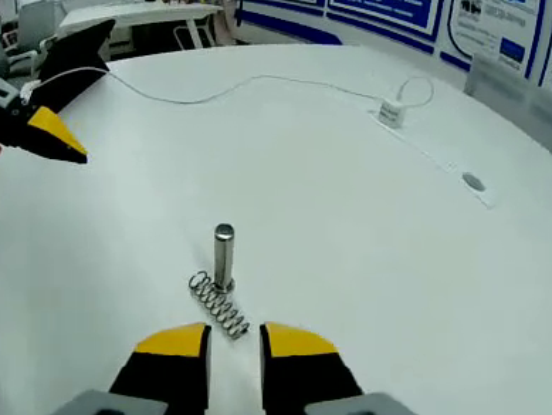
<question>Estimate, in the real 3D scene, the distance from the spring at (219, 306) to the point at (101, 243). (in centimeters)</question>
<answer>11.0 cm.</answer>
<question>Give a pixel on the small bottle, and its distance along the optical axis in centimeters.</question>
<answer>I can't see the small bottle here.</answer>
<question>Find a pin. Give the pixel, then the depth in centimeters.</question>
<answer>(224, 256), 17.2 cm</answer>
